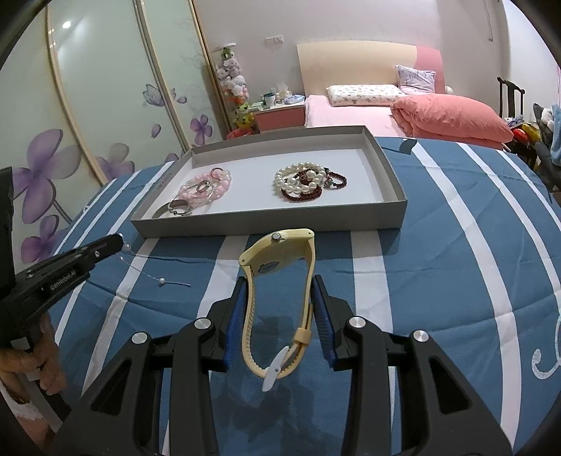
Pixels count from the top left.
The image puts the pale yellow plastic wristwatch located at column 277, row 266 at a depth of 12.9 cm.
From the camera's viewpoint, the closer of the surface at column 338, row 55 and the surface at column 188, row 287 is the surface at column 188, row 287.
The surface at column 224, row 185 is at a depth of 29.5 cm.
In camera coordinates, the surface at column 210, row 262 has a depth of 20.9 cm.
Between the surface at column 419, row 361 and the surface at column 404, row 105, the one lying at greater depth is the surface at column 404, row 105.
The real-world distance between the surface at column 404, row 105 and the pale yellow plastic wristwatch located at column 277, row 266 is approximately 131.8 cm.
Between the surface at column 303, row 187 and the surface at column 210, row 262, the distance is 13.3 cm.
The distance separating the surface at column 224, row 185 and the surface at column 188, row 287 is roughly 15.8 cm.
